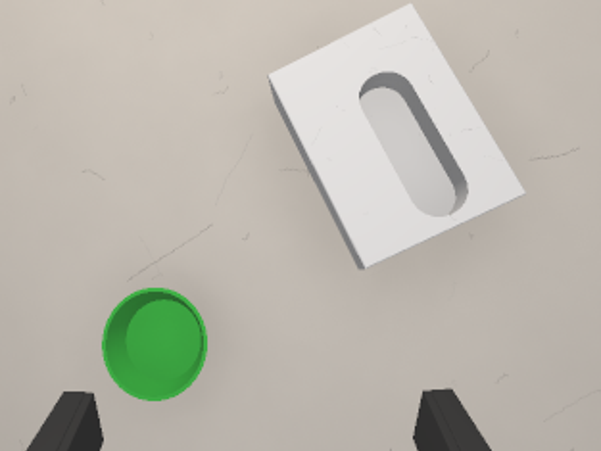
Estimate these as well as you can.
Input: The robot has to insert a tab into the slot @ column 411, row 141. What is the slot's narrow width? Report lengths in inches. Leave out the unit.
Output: 0.9
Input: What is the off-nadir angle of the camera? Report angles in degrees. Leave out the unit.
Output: 7
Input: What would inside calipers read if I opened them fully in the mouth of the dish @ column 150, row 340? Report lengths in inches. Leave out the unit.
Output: 1.8
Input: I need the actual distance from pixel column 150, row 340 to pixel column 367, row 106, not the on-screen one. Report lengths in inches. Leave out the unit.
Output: 6.0
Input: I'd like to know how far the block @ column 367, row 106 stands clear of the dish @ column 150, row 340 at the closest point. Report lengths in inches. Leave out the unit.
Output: 2.9
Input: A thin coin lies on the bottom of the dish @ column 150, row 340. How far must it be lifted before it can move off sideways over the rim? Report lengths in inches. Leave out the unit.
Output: 0.4
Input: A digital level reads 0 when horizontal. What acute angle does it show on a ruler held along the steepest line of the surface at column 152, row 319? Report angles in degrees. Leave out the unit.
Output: 0
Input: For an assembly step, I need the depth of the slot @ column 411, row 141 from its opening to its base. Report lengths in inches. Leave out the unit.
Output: 0.6
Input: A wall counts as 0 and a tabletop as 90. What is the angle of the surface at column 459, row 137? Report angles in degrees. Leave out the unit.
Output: 90
